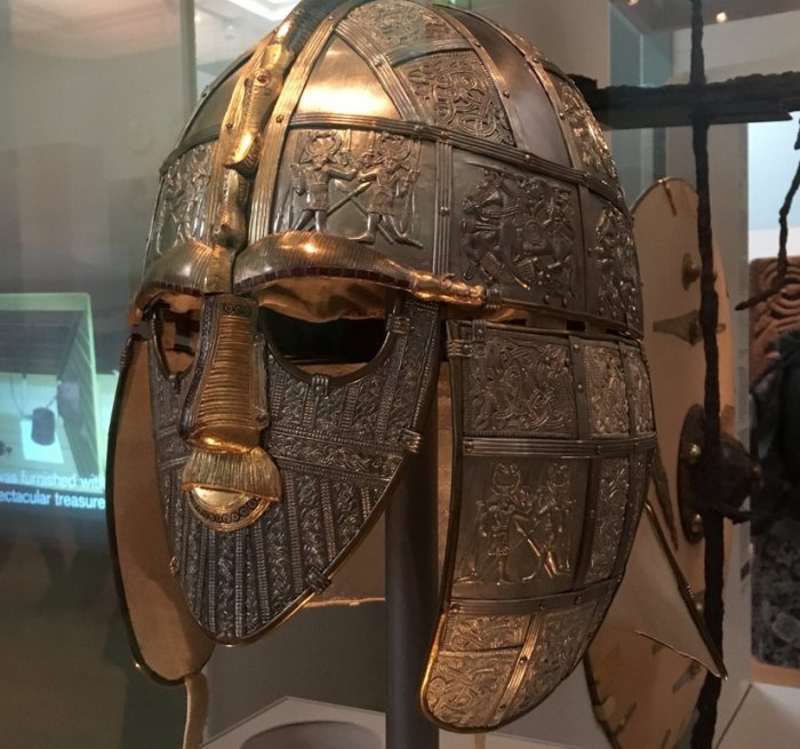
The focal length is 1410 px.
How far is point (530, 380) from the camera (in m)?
0.573
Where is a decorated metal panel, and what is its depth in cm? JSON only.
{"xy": [533, 514], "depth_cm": 57.5}
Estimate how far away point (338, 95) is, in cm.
57.8
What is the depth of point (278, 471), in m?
0.564
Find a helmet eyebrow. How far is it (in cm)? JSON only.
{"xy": [343, 265], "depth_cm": 54.6}
